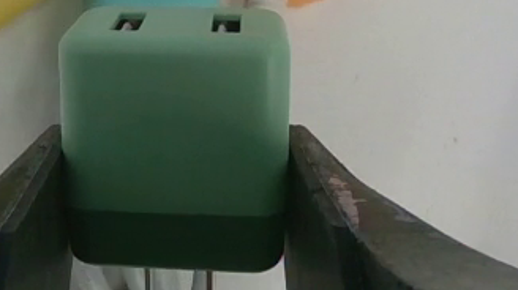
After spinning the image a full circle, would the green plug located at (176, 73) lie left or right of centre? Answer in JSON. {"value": "left"}
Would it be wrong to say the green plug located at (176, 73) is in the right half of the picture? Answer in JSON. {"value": "yes"}
